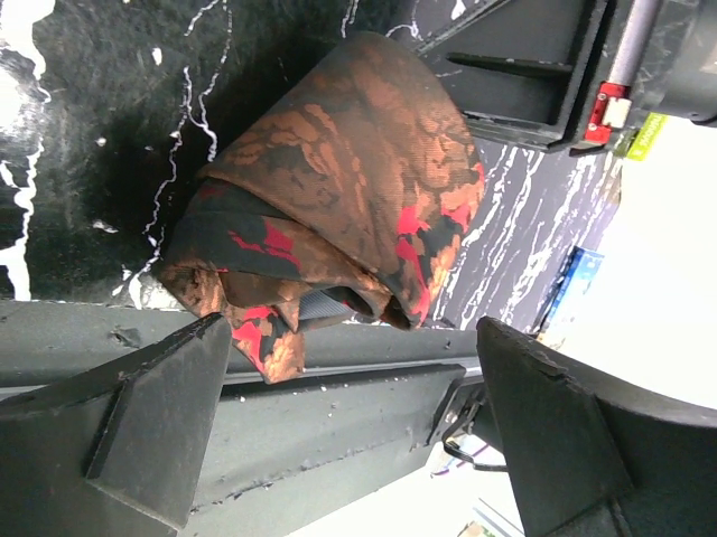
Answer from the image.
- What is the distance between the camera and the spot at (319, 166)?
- about 0.130 meters
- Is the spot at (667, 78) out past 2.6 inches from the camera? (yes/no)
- yes
